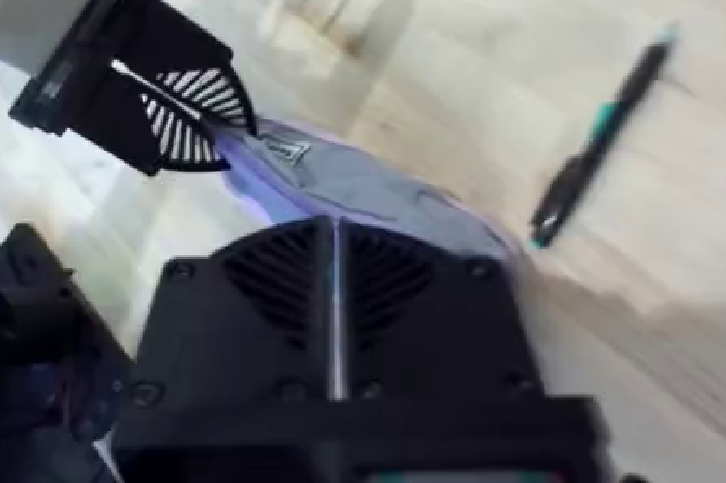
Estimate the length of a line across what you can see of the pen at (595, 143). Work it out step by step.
Actual size ≈ 14.5 cm
Endpoints: (533, 242), (670, 25)
Size in pixels = √((670 - 533)² + (242 - 25)²) = 257 px
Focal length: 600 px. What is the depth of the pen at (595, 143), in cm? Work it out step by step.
Depth = focal length × actual size / size in pixels = 600 × 14.5 / 257 = 33.9 cm
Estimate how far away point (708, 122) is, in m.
0.32
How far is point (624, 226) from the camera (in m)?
0.33
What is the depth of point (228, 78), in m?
0.35
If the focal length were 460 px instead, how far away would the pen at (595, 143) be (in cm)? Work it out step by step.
Depth = focal length × actual size / size in pixels = 460 × 14.5 / 257 = 26.0 cm
